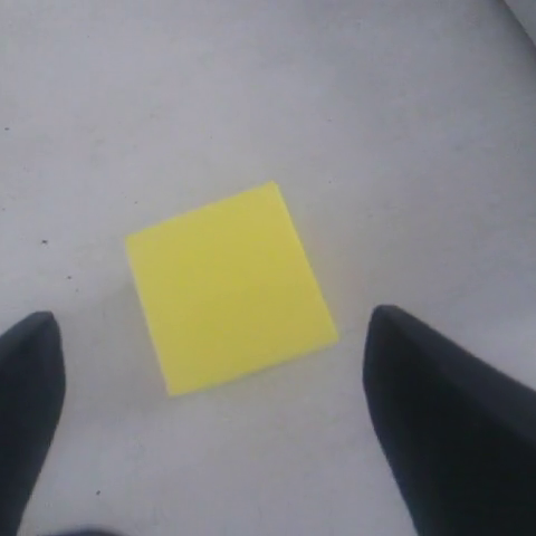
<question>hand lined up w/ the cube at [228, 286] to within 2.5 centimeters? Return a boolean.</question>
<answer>true</answer>
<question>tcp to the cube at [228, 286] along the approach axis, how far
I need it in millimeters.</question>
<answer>roughly 66 millimeters</answer>
